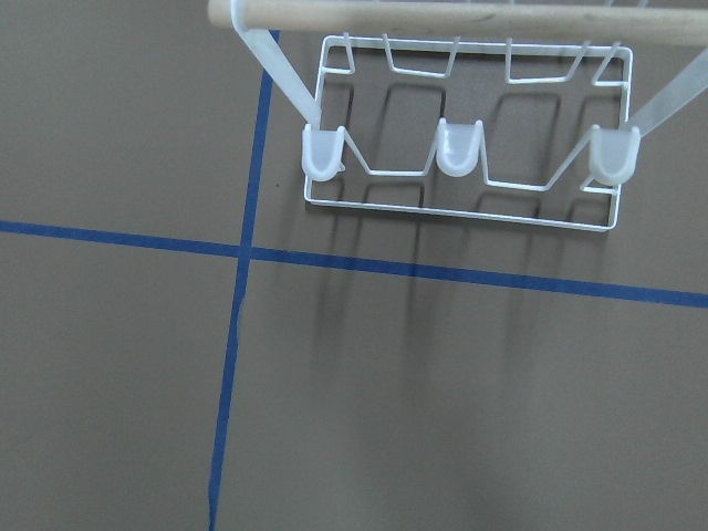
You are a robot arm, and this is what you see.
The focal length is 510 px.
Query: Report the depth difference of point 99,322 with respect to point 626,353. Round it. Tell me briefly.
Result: About 3 inches.
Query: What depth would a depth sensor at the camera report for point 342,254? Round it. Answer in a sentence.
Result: Its depth is about 16 inches.
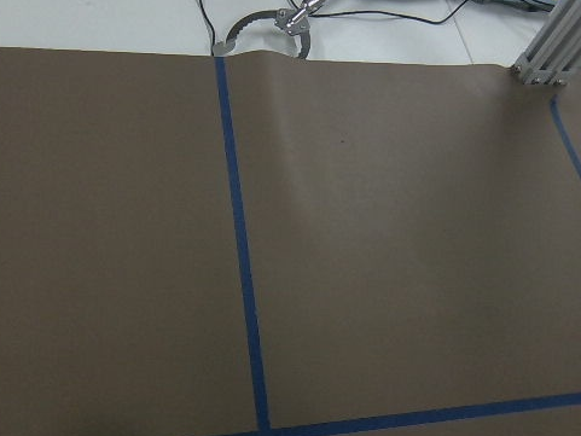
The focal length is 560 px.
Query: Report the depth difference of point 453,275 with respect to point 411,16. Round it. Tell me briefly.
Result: About -14 inches.
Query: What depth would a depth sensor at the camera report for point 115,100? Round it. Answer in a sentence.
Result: Its depth is about 22 inches.
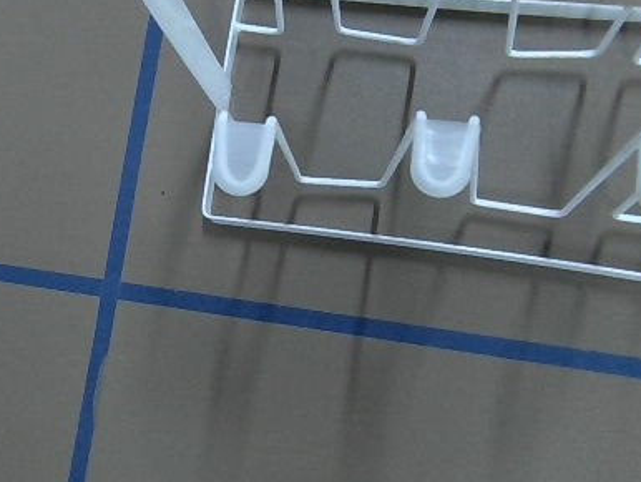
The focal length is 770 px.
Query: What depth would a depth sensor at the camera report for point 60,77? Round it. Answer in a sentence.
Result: Its depth is about 17 inches.
